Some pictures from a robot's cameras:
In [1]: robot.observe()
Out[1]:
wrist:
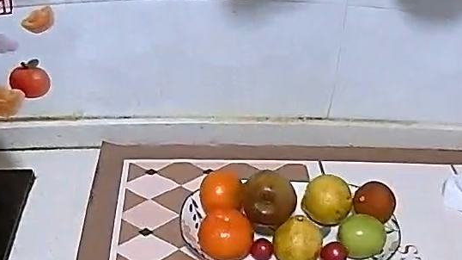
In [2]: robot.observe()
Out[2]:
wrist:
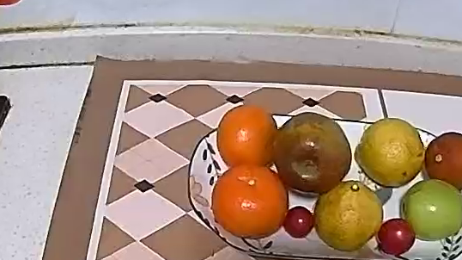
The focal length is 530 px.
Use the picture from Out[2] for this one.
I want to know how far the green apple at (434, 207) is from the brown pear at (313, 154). That's roughly 11.8 centimetres.
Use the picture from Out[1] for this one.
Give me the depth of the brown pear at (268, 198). That's 58.3 centimetres.
